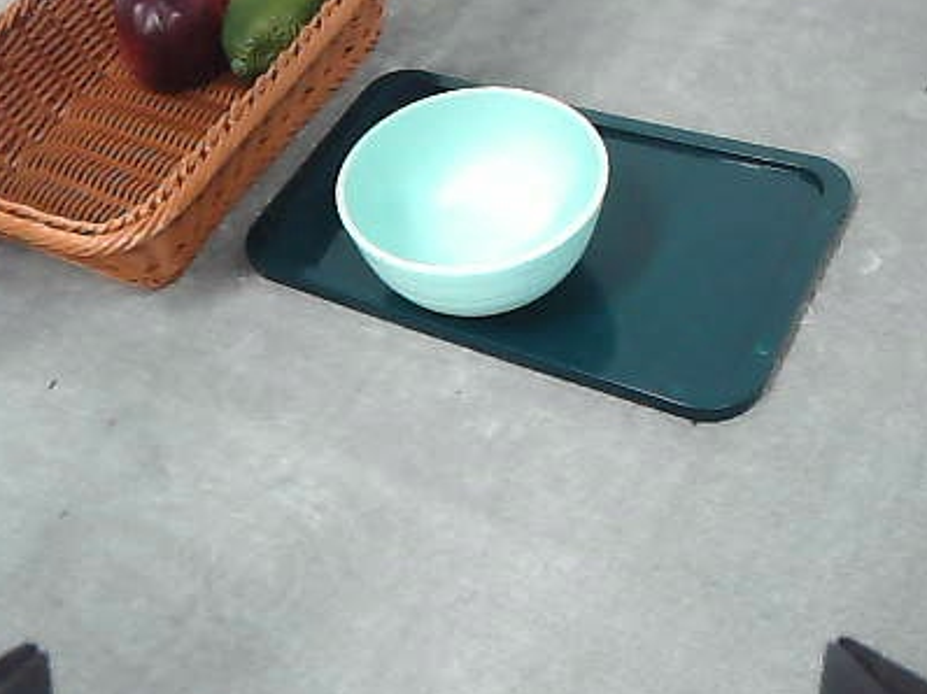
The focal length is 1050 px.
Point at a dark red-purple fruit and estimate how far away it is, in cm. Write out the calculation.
Location: (166, 24)
Opposite edges: (118, 33), (220, 29)
Size in pixels = sqrt((220 - 118)**2 + (33 - 29)**2) = 102 px
Physical size ~ 5.5 cm
Depth = focal length * physical size / size in pixels = 1050 * 5.5 / 102 = 56.6 cm
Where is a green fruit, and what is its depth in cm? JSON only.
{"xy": [273, 8], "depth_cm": 56.0}
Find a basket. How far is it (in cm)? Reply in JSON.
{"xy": [117, 101], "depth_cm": 61.1}
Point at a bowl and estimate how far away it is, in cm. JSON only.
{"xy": [469, 194], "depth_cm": 50.6}
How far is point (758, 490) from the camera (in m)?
0.42
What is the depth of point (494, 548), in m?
0.42
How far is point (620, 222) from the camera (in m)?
0.51
